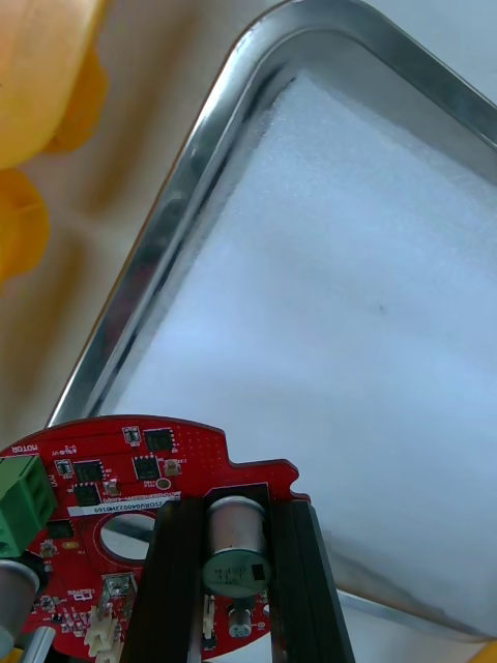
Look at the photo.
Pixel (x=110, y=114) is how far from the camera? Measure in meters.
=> 0.171 meters
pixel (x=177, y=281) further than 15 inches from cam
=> no
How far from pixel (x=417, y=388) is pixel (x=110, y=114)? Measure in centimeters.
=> 20.8 centimeters
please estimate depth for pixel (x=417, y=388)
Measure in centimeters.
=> 22.9 centimeters
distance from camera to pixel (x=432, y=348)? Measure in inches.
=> 8.7 inches
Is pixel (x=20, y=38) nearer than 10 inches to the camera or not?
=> yes
